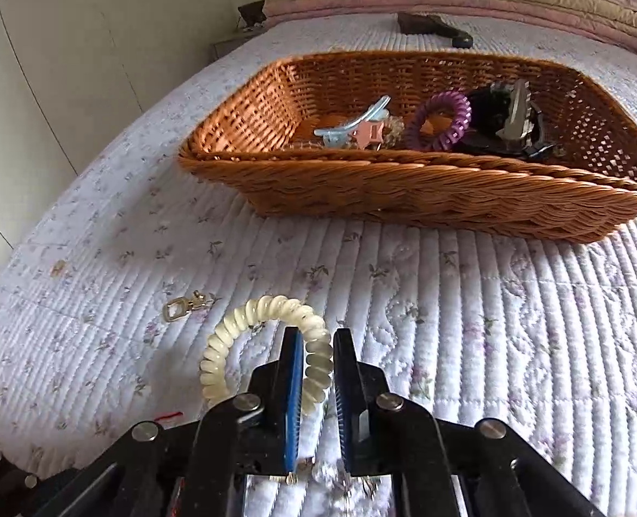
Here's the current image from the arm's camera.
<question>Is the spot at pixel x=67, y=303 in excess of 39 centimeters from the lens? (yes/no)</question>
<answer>no</answer>
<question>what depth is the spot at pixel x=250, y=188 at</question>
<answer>approximately 18.2 centimeters</answer>
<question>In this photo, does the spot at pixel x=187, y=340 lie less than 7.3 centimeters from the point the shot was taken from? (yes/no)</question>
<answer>no</answer>
